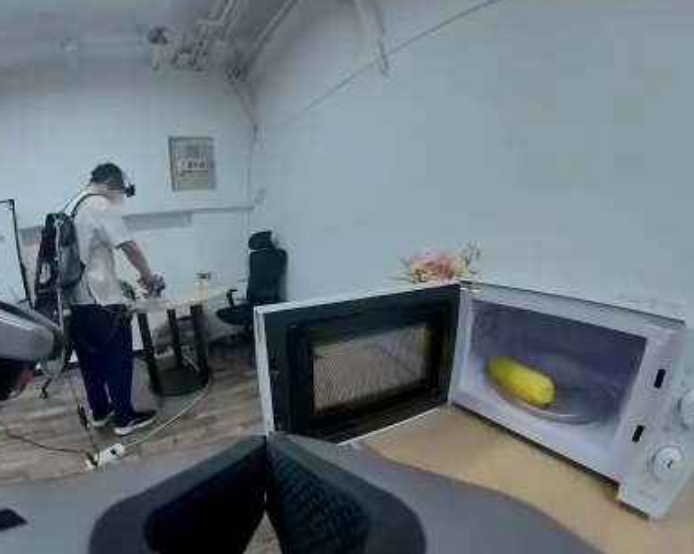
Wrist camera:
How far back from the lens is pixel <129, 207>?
191.8 cm
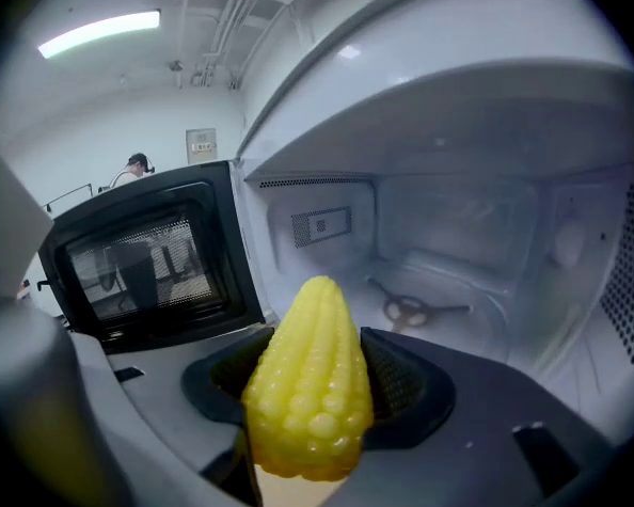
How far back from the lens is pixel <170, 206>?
14.6 cm
